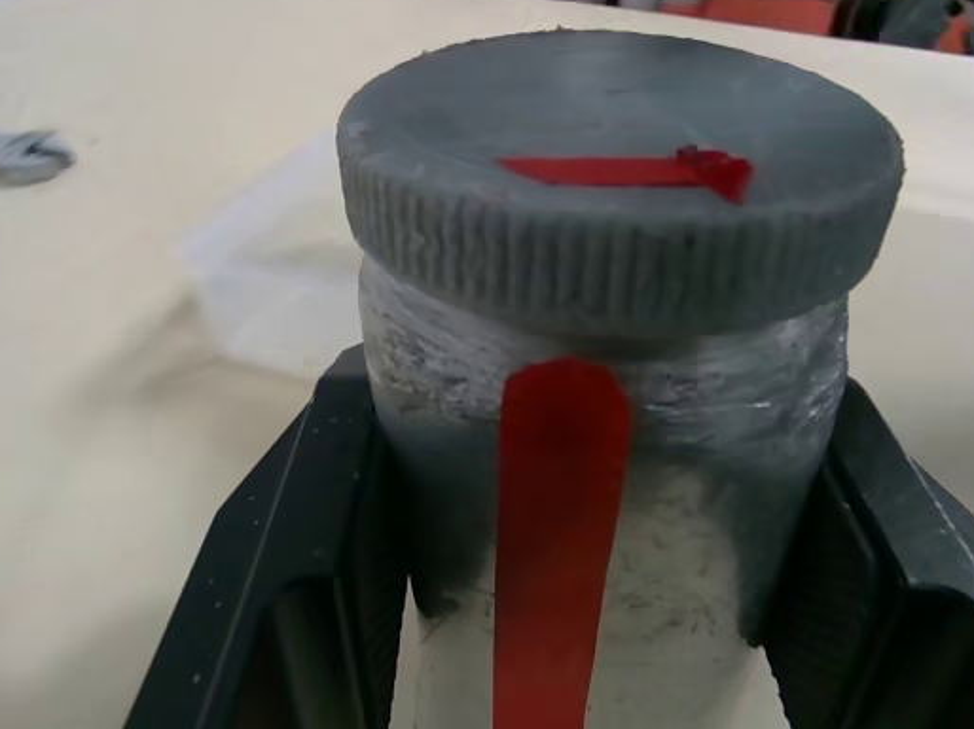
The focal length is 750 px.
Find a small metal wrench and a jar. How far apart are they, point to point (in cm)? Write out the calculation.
Small metal wrench: pixel (29, 158), depth ≈ 36.1 cm
Jar: pixel (728, 466), depth ≈ 6.1 cm
Difference in the image plane ≈ 26.9 cm
Depth difference = 36.1 − 6.1 = 30.0 cm
Total distance = √(difference in the image plane² + depth difference²) = √(26.9² + 30.0²) = 40.3 cm
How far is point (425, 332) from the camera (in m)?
0.06
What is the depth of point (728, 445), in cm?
6.0
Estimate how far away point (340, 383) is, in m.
0.07
